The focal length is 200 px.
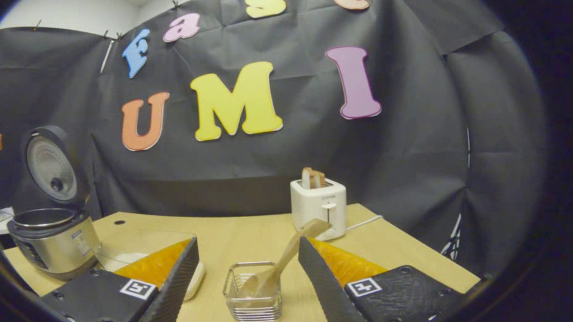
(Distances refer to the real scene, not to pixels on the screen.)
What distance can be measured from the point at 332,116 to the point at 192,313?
72.2 cm

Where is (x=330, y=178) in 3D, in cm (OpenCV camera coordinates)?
(16.0, 6.8, 72.0)

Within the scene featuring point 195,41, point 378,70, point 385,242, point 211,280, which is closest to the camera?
point 211,280

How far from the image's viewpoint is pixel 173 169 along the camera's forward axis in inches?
30.72

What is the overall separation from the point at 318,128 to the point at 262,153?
0.220 meters

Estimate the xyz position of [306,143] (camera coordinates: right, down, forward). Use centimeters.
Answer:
(7.3, -7.1, 70.3)

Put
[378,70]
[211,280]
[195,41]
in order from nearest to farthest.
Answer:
[211,280] < [378,70] < [195,41]

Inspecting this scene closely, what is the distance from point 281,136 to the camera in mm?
710

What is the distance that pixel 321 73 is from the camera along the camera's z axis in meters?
0.667

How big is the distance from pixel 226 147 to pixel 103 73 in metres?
1.158

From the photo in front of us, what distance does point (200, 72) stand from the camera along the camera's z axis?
0.757m

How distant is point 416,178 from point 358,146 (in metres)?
0.273

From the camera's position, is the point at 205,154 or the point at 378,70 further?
the point at 205,154

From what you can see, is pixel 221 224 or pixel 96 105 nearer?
pixel 221 224

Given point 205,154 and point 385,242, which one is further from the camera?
point 205,154

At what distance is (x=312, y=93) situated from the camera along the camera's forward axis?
0.678m

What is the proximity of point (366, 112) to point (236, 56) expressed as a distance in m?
0.562

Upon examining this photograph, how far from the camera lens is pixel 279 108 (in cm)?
70.5

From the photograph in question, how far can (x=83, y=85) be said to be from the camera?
713 mm

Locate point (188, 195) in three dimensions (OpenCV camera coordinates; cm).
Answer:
(-41.0, 16.4, 78.1)

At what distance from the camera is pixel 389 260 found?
368mm

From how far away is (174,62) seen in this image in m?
0.781

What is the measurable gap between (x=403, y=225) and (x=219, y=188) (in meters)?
0.759
